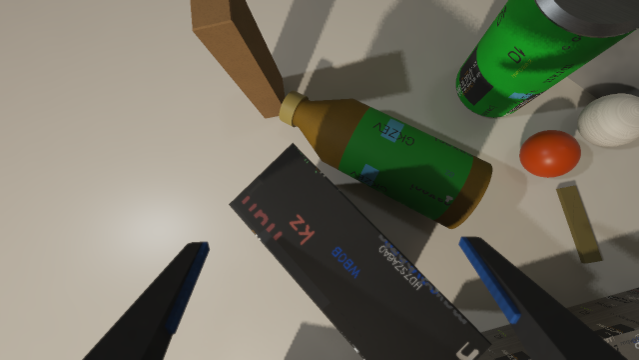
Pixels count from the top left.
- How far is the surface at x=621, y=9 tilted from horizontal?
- 0 deg
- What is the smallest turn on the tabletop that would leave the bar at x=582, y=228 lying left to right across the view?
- 79 deg
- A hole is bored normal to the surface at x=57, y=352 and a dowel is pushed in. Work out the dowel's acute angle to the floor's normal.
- 0 deg
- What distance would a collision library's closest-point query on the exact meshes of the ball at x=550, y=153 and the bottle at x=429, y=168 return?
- 1.5in
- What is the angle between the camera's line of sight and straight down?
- 11 deg
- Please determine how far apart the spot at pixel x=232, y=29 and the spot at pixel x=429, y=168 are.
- 6.2in
